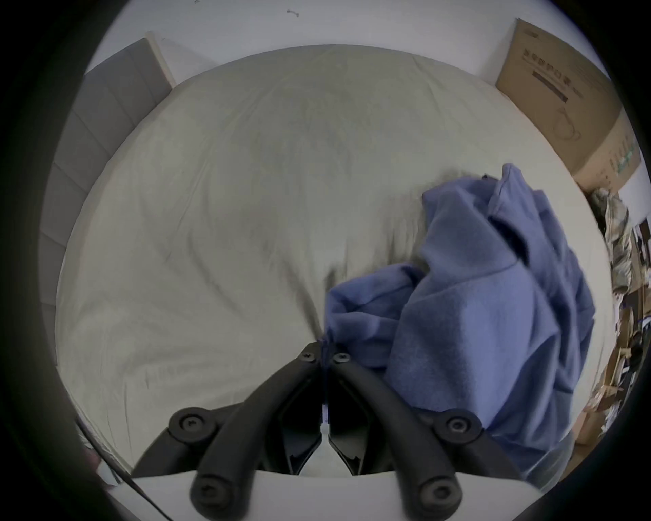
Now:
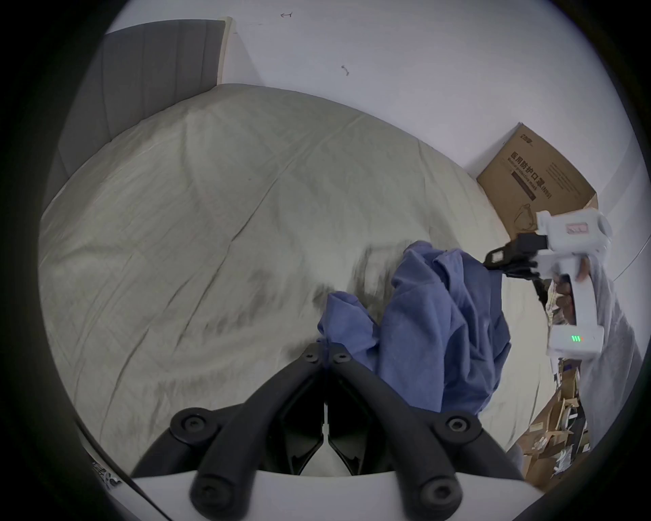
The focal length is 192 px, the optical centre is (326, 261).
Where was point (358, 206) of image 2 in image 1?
[328, 144]
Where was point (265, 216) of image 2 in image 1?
[199, 213]
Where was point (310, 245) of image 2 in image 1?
[253, 232]
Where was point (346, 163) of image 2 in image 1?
[308, 98]
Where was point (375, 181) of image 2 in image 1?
[354, 104]
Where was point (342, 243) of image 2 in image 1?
[304, 210]
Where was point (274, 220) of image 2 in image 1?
[208, 214]
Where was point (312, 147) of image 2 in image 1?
[262, 98]
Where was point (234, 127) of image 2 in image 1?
[179, 122]
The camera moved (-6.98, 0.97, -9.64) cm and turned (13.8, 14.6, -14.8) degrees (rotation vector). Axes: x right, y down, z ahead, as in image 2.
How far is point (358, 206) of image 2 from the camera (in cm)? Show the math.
Match in image 1: (328, 144)
Lens distortion: too large to triangulate
Depth by eye ≈ 29.1 cm
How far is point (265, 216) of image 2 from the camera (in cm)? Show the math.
Match in image 1: (199, 213)
Lens distortion: too large to triangulate
Depth by eye ≈ 22.7 cm
